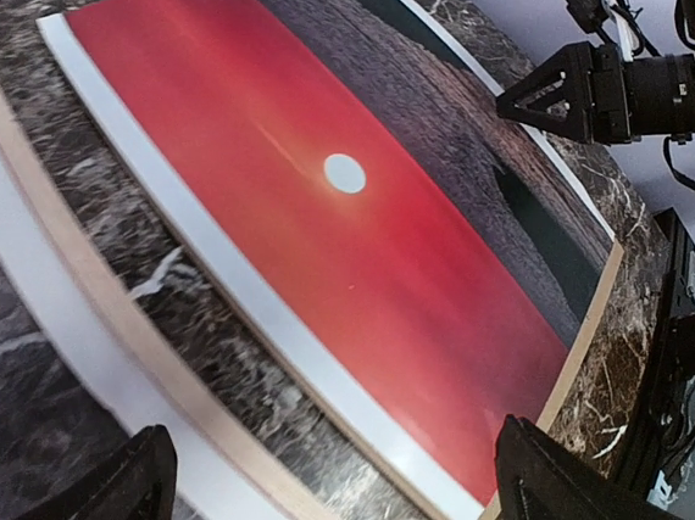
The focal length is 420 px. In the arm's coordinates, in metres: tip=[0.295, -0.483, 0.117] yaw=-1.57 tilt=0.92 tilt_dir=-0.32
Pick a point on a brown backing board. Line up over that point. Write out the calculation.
Brown backing board: pixel (131, 325)
Going straight down, the gripper lands at: (255, 431)
Error right in the image: about -0.060 m
Error up in the image: about 0.044 m
Image right, in the arm's axes = (cos(yaw), sin(yaw)) = (cos(-1.57), sin(-1.57)) = (0.001, -1.000)
Image up, in the arm's axes = (-sin(yaw), cos(yaw)) = (1.000, 0.001)
Move = error right * image right + error up * image up = -0.060 * (0.001, -1.000) + 0.044 * (1.000, 0.001) = (0.044, 0.060) m
Goal = tip + move = (0.295, -0.483) + (0.044, 0.060) = (0.339, -0.423) m
Length of the move = sqrt(0.044^2 + 0.060^2) = 0.074 m
Lined up before moving (within 0.02 m)? 0.074 >= 0.02, so no
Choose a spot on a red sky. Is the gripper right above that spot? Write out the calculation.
Red sky: pixel (382, 267)
Going straight down, the gripper lands at: (255, 431)
Error right in the image: about 0.066 m
Error up in the image: about 0.087 m
Image right, in the arm's axes = (cos(yaw), sin(yaw)) = (cos(-1.57), sin(-1.57)) = (0.001, -1.000)
Image up, in the arm's axes = (-sin(yaw), cos(yaw)) = (1.000, 0.001)
Move = error right * image right + error up * image up = 0.066 * (0.001, -1.000) + 0.087 * (1.000, 0.001) = (0.087, -0.066) m
Goal = tip + move = (0.295, -0.483) + (0.087, -0.066) = (0.382, -0.549) m
Length of the move = sqrt(0.087^2 + (-0.066)^2) = 0.109 m
Lined up (within 0.02 m)? 0.109 >= 0.02, so no
